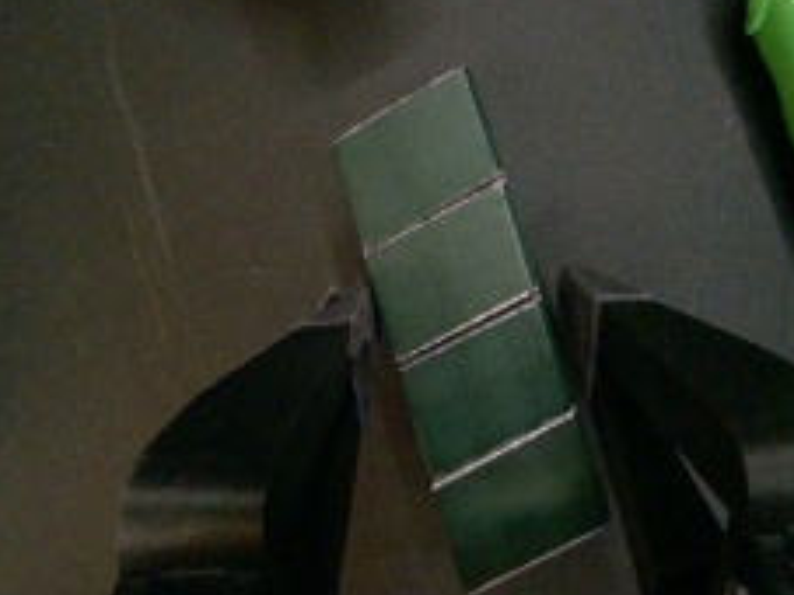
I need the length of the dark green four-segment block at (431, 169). I'd guess 34 millimeters.
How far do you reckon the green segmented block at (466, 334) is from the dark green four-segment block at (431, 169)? Just about 29 millimeters.
